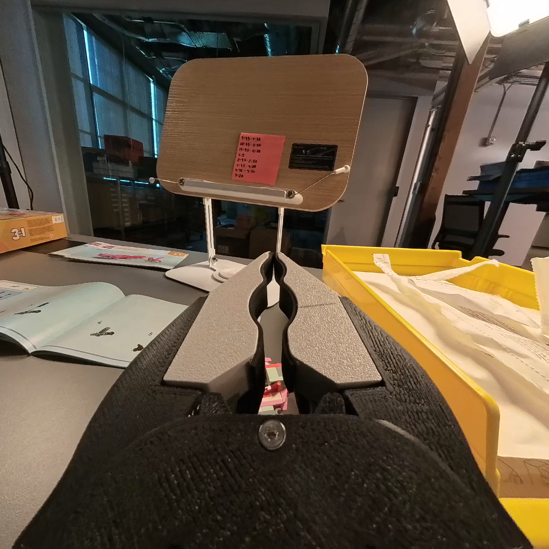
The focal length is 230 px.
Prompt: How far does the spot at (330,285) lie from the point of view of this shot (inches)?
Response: 11.9 inches

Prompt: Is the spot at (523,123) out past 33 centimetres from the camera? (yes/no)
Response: Yes

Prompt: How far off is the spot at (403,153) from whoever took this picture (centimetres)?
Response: 350.4 centimetres

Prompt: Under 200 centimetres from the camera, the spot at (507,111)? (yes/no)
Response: No

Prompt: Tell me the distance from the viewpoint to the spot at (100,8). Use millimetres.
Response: 2260 millimetres

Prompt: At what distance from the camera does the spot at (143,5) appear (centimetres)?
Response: 220.9 centimetres

